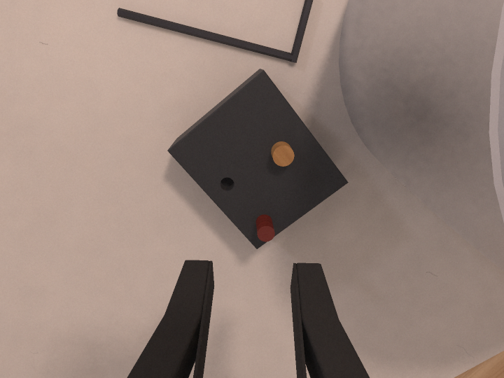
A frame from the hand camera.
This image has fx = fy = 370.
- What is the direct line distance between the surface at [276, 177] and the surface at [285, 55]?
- 0.058m
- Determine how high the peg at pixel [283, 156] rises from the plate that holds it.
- 0.008m
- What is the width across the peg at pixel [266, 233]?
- 0.008m
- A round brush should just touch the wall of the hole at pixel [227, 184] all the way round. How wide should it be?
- 0.006m
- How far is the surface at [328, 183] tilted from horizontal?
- 0 deg
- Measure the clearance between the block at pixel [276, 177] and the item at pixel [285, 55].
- 0.007m
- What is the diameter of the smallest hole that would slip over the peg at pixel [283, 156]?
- 0.009m
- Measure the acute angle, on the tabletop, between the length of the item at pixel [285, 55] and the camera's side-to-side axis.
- 14 deg
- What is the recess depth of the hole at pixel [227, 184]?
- 0.007m
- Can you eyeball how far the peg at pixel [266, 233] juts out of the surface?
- 0.013m
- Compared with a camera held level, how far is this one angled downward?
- 71 deg
